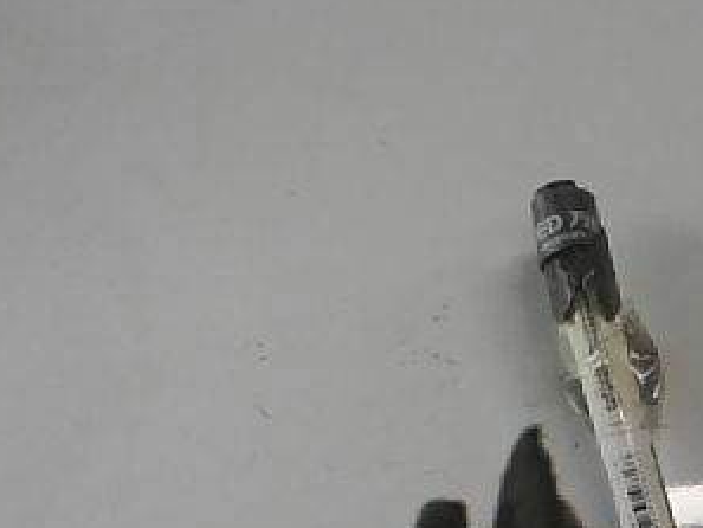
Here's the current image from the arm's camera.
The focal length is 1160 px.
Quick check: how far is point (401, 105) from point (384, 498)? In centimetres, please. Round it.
13 centimetres.

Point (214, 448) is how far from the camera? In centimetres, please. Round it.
36 centimetres.

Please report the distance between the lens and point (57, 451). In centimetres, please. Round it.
37 centimetres.

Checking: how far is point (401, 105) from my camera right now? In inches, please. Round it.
15 inches.

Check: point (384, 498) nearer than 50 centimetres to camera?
Yes.

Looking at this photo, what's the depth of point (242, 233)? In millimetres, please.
378 millimetres.

